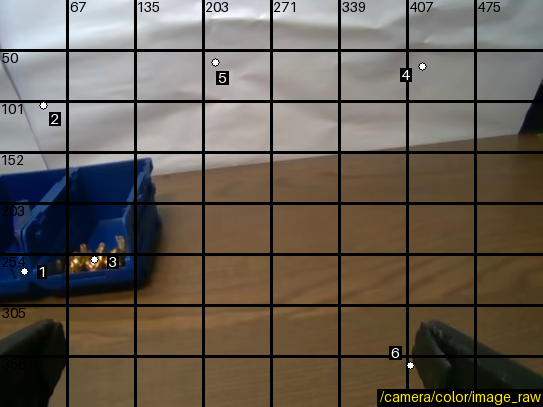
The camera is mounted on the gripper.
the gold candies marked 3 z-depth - 38.6 cm
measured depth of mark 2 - 51.9 cm
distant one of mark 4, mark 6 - mark 4
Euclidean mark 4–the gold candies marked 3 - 53.9 cm
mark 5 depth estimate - 52.9 cm
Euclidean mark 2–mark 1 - 30.0 cm
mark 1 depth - 32.8 cm
